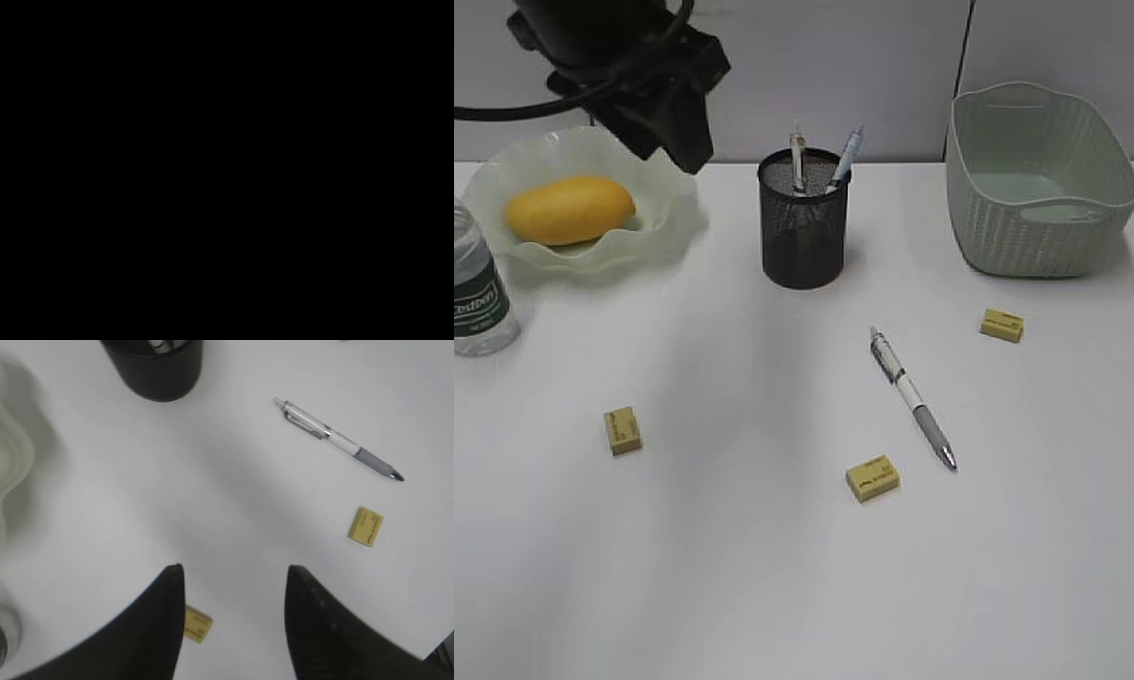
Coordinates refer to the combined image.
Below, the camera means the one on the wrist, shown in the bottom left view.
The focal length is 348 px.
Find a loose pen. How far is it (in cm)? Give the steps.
Position in the image: (340, 442)
Edges: (274, 402), (400, 481)
Size in pixels = √((400 - 274)² + (481 - 402)²) = 149 px
Real size ≈ 14.5 cm
Distance from the camera = focal length · real size / size in pixels = 348 · 14.5 / 149 = 33.9 cm
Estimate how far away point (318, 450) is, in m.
0.334
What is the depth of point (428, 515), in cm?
34.6
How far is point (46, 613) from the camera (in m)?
0.305
